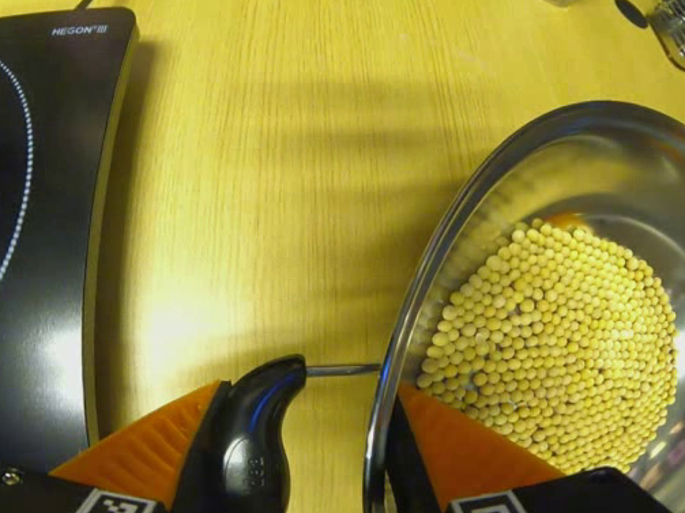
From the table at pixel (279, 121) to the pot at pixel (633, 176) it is 0.193 meters.
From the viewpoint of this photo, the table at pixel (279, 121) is 0.238 meters away.
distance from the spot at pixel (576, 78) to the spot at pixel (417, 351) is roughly 0.302 meters
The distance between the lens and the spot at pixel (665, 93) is 0.337 meters.
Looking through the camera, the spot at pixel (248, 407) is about 0.114 meters away.
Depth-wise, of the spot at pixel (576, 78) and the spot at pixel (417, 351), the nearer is the spot at pixel (417, 351).
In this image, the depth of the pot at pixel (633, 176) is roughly 0.165 meters.
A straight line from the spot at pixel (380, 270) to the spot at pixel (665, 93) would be 0.394 meters long.
